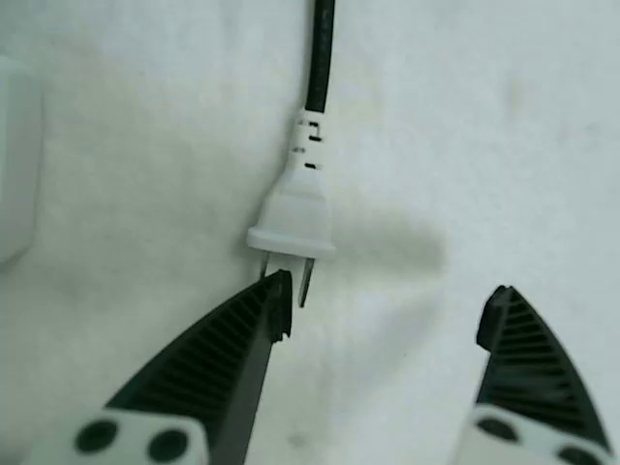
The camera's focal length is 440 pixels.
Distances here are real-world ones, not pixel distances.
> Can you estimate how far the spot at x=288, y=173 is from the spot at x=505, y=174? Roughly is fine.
~64 mm
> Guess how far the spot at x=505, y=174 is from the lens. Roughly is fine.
~129 mm
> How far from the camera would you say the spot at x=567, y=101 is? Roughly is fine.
~125 mm
